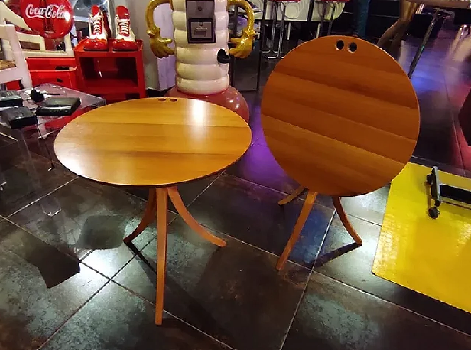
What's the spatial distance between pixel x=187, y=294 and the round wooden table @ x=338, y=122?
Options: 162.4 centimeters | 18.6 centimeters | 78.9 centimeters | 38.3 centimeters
78.9 centimeters
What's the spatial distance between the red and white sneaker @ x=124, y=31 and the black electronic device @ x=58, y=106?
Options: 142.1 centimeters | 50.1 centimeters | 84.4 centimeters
84.4 centimeters
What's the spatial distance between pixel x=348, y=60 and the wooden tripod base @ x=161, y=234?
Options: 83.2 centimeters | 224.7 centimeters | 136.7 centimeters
83.2 centimeters
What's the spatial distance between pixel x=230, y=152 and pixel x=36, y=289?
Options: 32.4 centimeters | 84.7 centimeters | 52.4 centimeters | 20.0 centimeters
84.7 centimeters
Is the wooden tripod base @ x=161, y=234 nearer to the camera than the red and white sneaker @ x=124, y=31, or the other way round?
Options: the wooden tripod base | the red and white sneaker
the wooden tripod base
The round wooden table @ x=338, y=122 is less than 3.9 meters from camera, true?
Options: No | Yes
Yes
